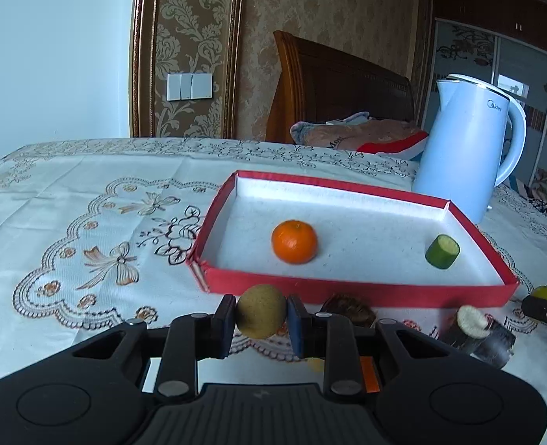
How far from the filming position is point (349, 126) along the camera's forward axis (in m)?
1.32

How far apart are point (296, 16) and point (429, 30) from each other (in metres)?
2.36

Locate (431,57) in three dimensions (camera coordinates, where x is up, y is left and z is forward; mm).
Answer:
(1991, -1920, 2776)

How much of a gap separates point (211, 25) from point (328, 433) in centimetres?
108.9

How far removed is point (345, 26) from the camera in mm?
1426

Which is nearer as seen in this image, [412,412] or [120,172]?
[412,412]

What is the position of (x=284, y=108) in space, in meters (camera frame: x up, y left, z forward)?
(0.487, -0.050, 1.200)

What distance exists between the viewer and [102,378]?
5.5 cm

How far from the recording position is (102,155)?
490mm

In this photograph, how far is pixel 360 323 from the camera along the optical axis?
189 mm

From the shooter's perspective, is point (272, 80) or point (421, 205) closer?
point (421, 205)

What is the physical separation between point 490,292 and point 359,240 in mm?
159

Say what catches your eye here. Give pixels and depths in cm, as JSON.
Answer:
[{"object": "brownish-yellow round fruit", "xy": [260, 310], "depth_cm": 13.4}, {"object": "red tray", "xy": [362, 288], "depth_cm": 21.7}]

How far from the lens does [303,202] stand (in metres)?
0.39

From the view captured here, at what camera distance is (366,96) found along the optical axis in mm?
1655

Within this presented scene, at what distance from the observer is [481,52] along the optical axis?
238.8cm

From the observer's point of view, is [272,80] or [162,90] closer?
[162,90]

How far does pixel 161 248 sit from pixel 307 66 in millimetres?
1209
